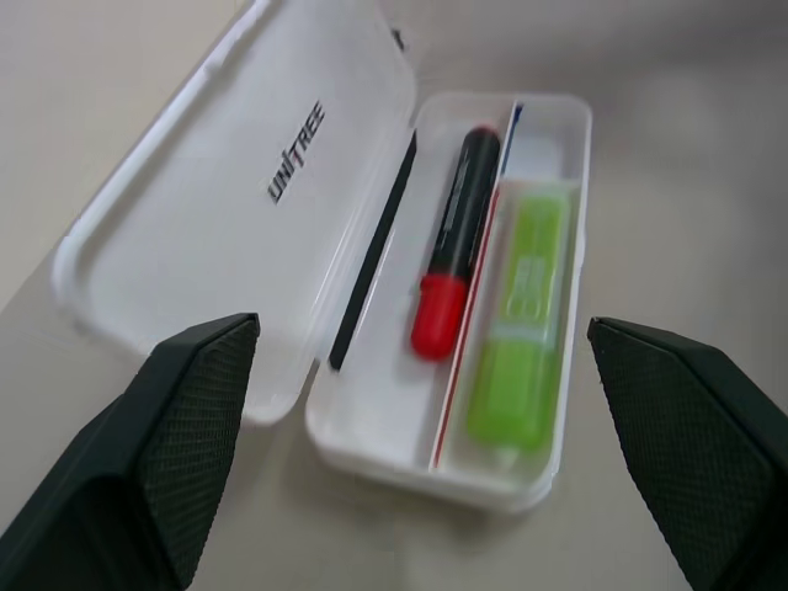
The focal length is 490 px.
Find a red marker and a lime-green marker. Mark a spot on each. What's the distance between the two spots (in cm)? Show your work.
Red marker: at (447, 280), depth ≈ 20.0 cm
Lime-green marker: at (518, 376), depth ≈ 17.0 cm
Offset in the image plane ≈ 4.1 cm
Depth offset = 20.0 - 17.0 = 3.0 cm
Total distance = sqrt(offset in the image plane^2 + depth offset^2) = sqrt(4.1^2 + 3.0^2) = 5.1 cm
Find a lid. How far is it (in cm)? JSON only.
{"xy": [244, 203], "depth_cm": 17.0}
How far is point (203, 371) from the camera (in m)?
0.07
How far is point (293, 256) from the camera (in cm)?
19.0
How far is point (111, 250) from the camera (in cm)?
13.0
